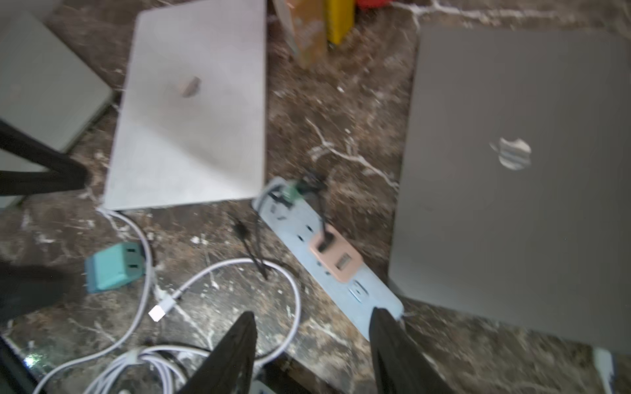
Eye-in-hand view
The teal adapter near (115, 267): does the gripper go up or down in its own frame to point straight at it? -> For pointing at the teal adapter near (115, 267), the required vertical shift in the tool frame is down.
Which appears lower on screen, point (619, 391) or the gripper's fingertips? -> Point (619, 391) is lower in the photo.
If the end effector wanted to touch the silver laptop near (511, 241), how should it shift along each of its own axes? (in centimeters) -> It's 18.5cm right, 4.1cm down and 10.7cm forward in the gripper's frame.
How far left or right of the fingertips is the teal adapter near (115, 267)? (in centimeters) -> I'd say 22.2cm left.
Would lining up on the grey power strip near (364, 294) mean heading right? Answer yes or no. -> Yes.
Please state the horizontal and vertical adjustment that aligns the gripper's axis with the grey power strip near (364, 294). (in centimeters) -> Go 4.5cm right and 7.6cm down.
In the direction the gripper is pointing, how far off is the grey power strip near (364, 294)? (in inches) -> Around 3.1in forward.
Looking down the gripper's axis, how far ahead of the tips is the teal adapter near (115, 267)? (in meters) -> About 0.121m, forward only.
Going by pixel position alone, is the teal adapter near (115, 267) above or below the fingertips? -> The teal adapter near (115, 267) appears above the fingertips in the image.
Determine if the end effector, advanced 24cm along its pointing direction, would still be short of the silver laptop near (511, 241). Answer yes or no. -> No.
